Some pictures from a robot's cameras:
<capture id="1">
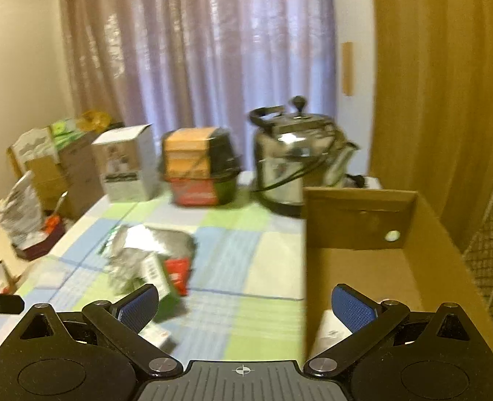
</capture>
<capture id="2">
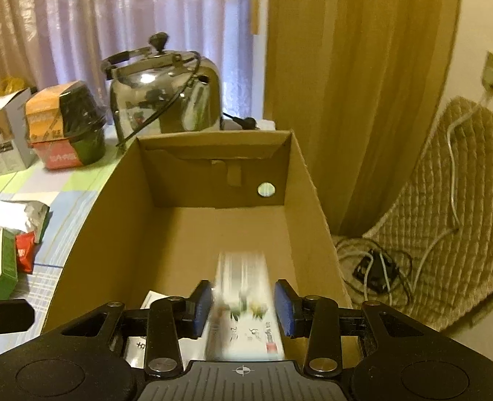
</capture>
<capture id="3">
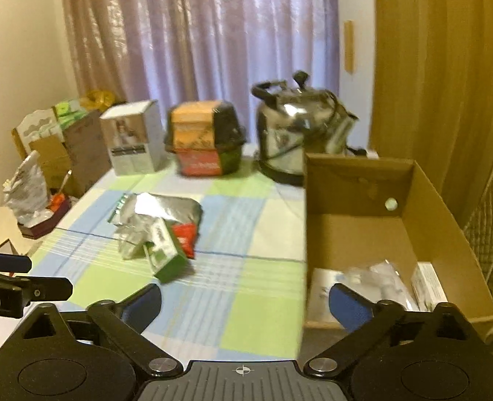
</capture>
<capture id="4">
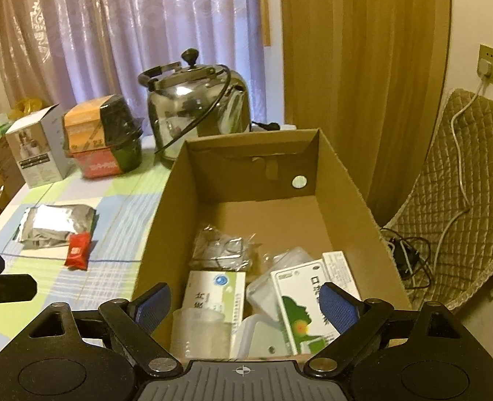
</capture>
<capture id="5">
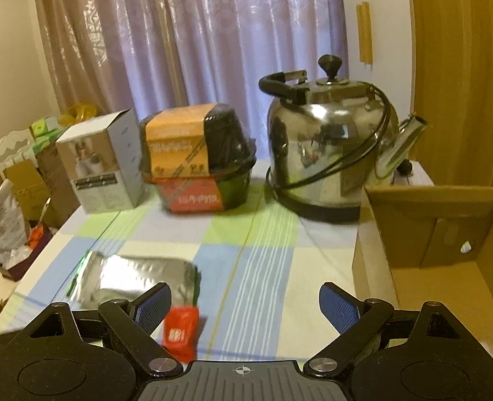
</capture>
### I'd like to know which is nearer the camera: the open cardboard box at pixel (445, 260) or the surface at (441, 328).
the surface at (441, 328)

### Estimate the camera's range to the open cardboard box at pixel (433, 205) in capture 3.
35.4 cm

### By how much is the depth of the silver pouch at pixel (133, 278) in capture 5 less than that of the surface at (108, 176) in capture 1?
34.9 cm

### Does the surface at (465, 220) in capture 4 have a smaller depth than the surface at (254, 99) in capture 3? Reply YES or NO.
YES

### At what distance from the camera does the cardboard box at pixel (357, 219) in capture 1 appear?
45.3 cm

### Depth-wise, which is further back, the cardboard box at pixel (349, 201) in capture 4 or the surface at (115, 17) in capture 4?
the surface at (115, 17) in capture 4

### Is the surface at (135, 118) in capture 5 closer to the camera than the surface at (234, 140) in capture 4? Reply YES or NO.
NO

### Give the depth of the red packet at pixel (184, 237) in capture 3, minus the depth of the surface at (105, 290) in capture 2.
24.0 cm

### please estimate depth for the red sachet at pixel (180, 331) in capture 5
27.5 cm

